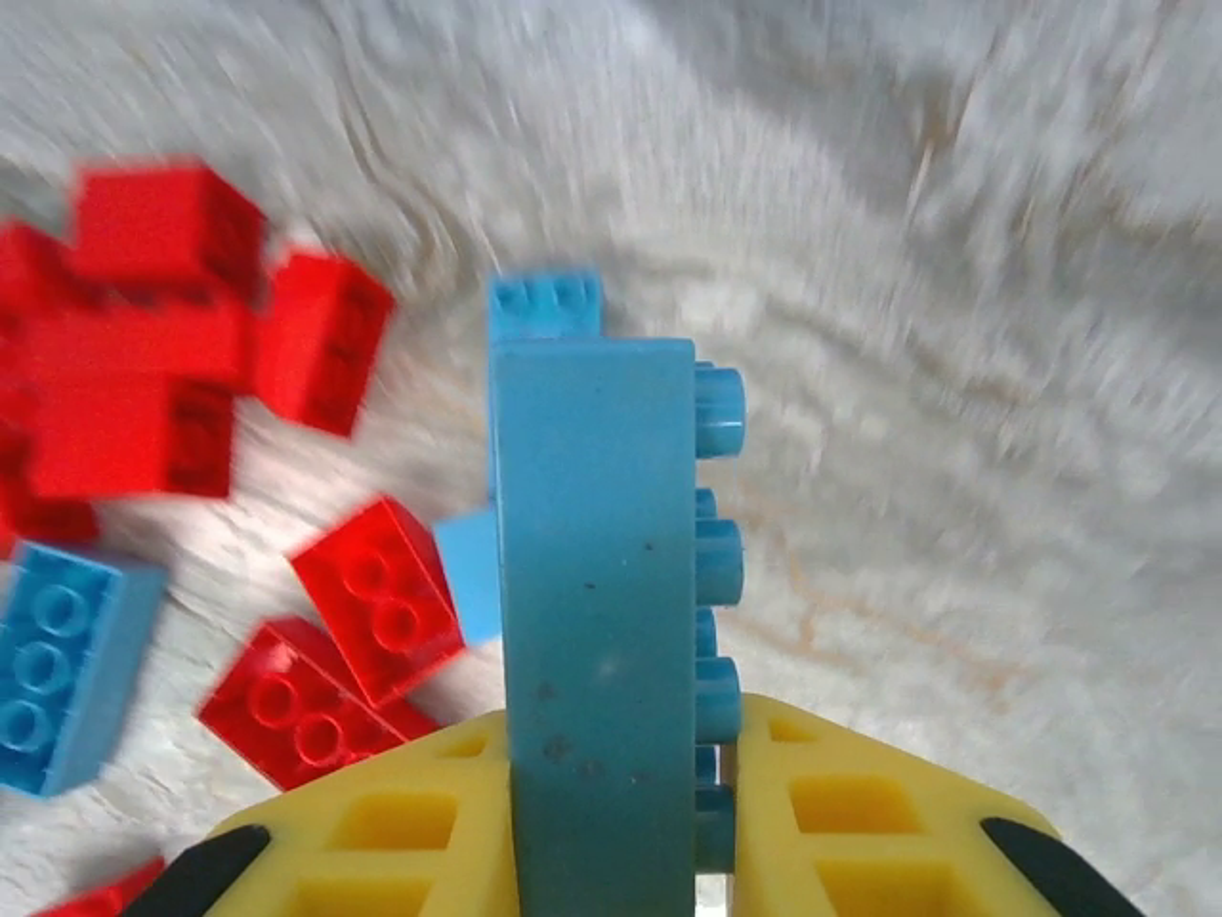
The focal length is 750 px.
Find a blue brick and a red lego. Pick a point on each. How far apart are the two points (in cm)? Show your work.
Blue brick: at (464, 535), depth ~ 18.8 cm
Red lego: at (287, 707), depth ~ 19.9 cm
Gap in the image plane ~ 6.9 cm
Depth gap = 19.9 - 18.8 = 1.1 cm
Total distance = sqrt(gap in the image plane**2 + depth gap**2) = sqrt(6.9**2 + 1.1**2) = 7.0 cm
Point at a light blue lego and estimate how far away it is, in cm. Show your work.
Location: (79, 610)
Opposite edges: (36, 795), (95, 552)
Span in pixels = sqrt((95 - 36)**2 + (795 - 552)**2) = 250 px
Real span ~ 6.6 cm
Distance = focal length * real span / span in pixels = 750 * 6.6 / 250 = 19.8 cm
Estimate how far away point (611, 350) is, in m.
0.072
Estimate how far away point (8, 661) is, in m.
0.205
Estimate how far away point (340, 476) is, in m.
0.225
